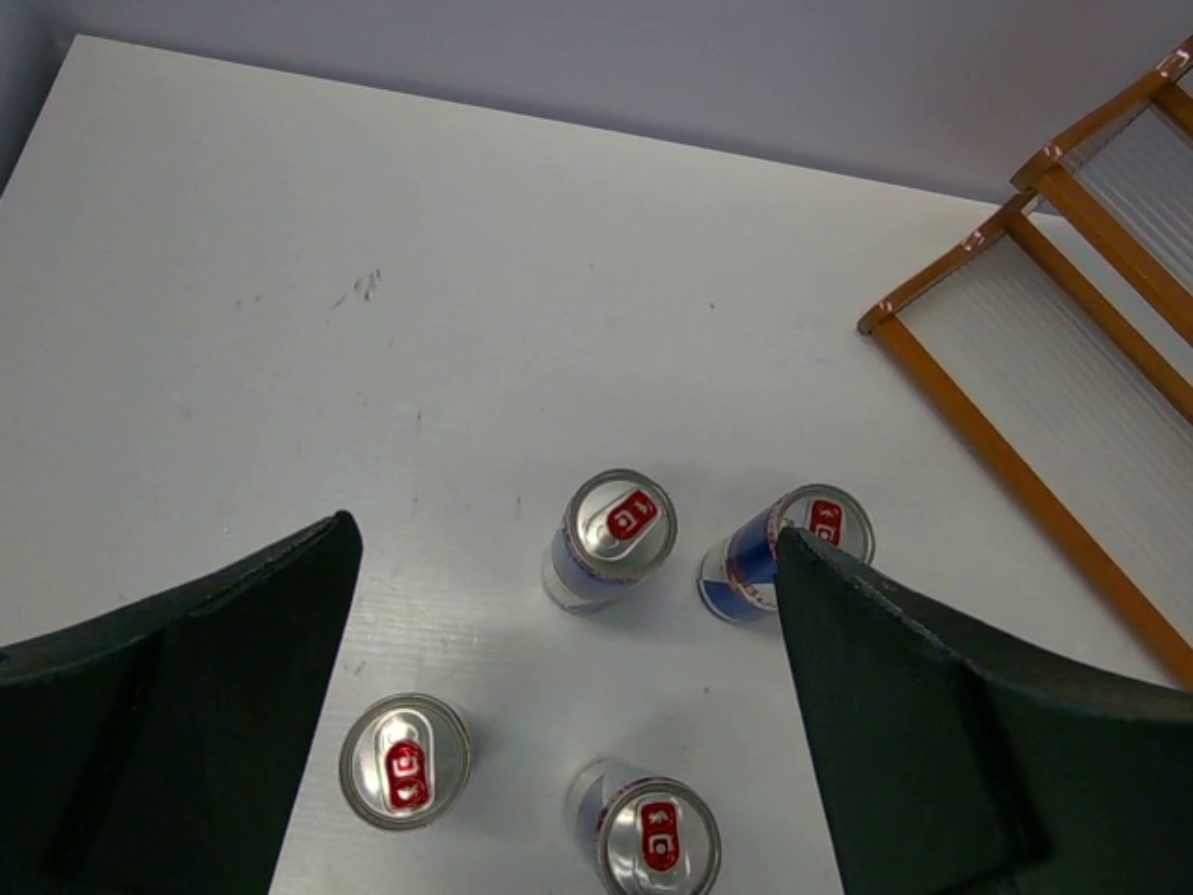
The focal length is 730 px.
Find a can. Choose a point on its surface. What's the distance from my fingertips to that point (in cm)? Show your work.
Where the fingertips would meet: pixel (564, 539), depth ≈ 14.9 cm
Can: pixel (407, 750), depth ≈ 28.8 cm
Forward = object depth − fingertip depth = 28.8 − 14.9 = 13.9 cm
Right of the fingertips ≈ -6.8 cm
Down from the fingertips ≈ 10.1 cm
Straight-line distance = √(forward² + right² + down²) = √(13.9² + (-6.8)² + 10.1²) = 18.5 cm
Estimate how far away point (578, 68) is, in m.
0.54
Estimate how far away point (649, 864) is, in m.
0.29
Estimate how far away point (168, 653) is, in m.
0.08
